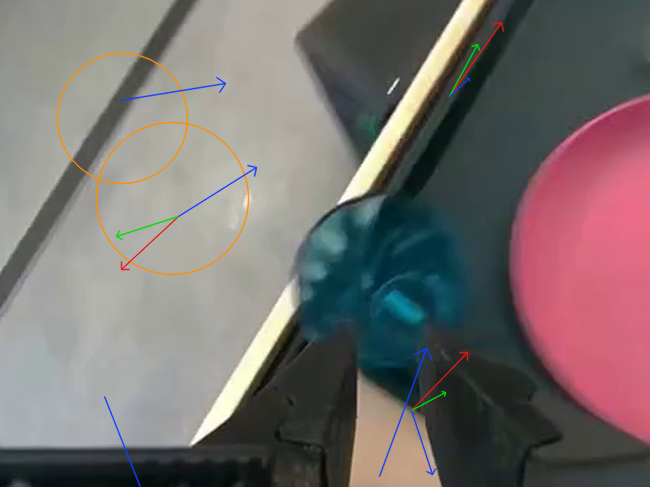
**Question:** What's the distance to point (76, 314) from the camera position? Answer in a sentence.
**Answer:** Its depth is about 1.60 m.

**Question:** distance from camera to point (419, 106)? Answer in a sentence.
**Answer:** Its depth is about 0.48 m.

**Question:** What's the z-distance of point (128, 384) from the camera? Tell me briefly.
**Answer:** Close to 1.48 m.

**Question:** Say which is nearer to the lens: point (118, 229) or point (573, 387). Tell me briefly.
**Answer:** Point (573, 387), it seems.

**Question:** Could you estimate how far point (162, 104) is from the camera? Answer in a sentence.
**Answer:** It's about 1.72 m away.

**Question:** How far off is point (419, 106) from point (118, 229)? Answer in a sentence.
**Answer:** It comes to 1.37 m.

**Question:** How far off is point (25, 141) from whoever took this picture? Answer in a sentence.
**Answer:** Point (25, 141) sits about 1.85 m away.

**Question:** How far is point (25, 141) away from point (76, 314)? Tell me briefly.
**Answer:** Around 0.70 m, point to point.

